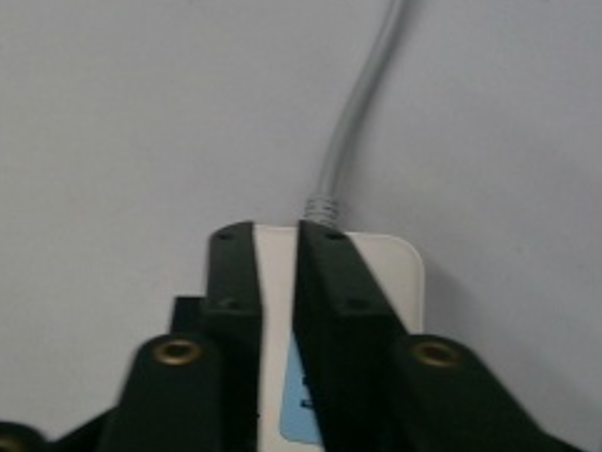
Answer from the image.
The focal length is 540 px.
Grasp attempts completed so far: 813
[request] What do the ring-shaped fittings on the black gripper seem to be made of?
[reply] brass-coloured metal
[request] distance from camera to the spot at (393, 260) (centimetres)? Just the number.
[reply] 17.5
[request] I need to know which is nearer the camera, point (23, 43) or point (233, 166).
[reply] point (233, 166)
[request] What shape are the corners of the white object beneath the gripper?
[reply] rounded
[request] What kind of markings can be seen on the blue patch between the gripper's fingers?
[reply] small dark markings
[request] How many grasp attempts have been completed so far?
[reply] So far, 813 grasp attempts have been completed.
